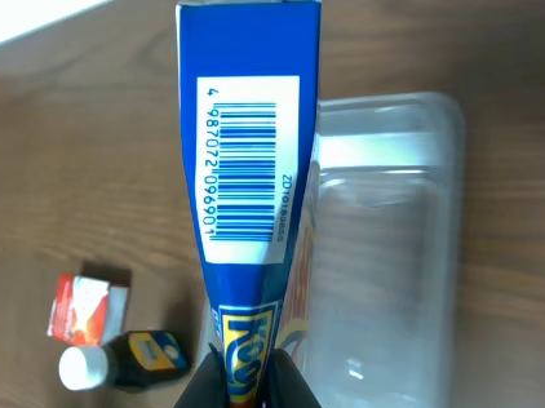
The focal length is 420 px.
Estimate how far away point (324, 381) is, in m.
0.310
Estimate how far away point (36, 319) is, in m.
0.515
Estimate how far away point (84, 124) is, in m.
0.528
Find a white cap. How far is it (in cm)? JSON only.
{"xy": [83, 366], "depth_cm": 29.2}
